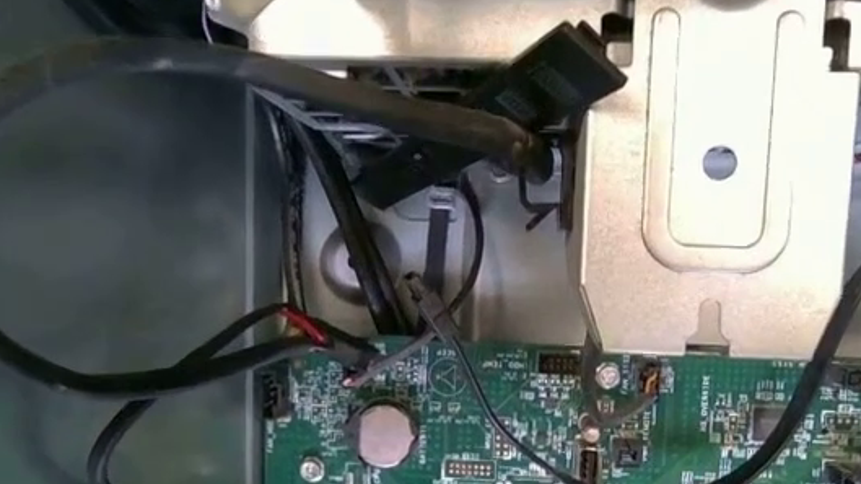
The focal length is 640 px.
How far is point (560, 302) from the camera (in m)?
0.217
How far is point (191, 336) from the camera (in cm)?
16.7
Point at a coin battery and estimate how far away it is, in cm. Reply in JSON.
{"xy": [388, 432], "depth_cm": 20.5}
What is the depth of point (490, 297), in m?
0.218
